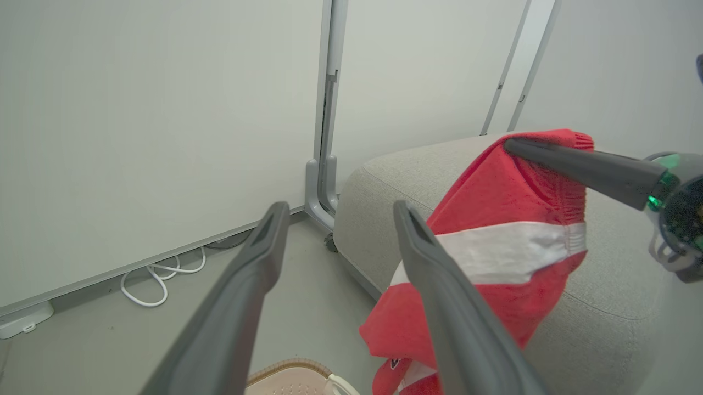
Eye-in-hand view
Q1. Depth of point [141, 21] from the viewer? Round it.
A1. Somewhere near 45 centimetres.

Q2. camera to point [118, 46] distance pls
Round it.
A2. Point [118, 46] sits about 44 centimetres away.

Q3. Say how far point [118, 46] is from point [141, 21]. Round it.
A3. Approximately 6 centimetres.

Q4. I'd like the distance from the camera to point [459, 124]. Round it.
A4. That's 135 centimetres.

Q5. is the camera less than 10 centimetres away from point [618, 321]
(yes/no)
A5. no

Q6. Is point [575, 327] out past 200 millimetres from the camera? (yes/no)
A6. yes

